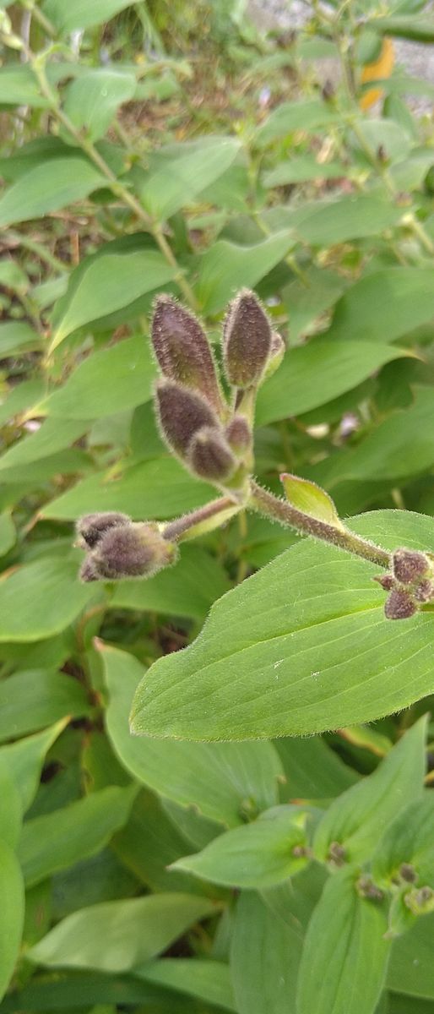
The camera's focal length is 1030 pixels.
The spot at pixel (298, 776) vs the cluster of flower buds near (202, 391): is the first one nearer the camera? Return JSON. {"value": false}
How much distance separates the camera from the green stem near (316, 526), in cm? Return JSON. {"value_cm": 21.0}
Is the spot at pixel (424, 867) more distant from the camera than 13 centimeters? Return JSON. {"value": true}
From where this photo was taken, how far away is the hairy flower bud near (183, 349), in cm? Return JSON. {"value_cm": 21.4}
